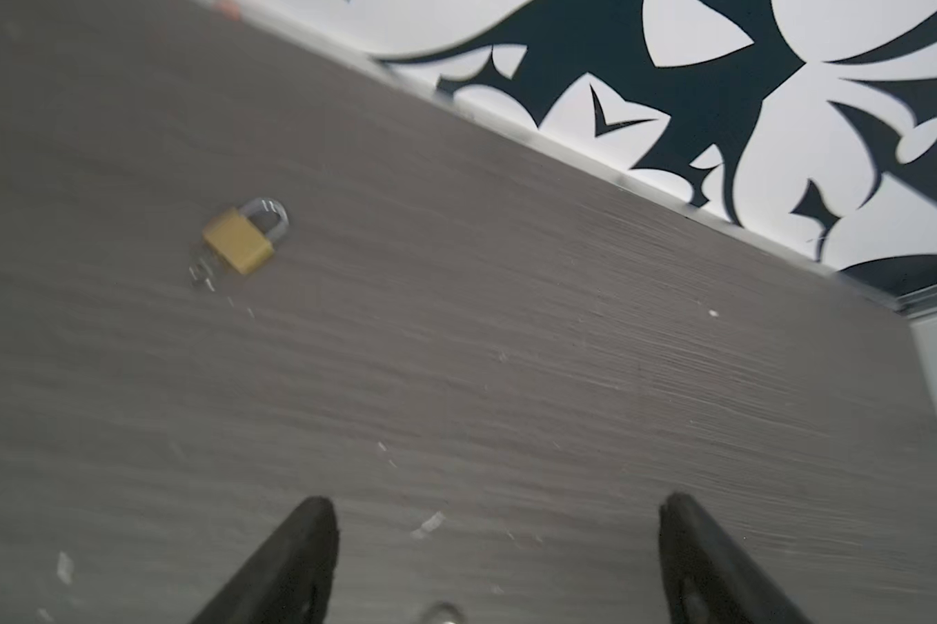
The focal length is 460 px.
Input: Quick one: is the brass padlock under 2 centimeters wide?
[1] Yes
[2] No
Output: [2] No
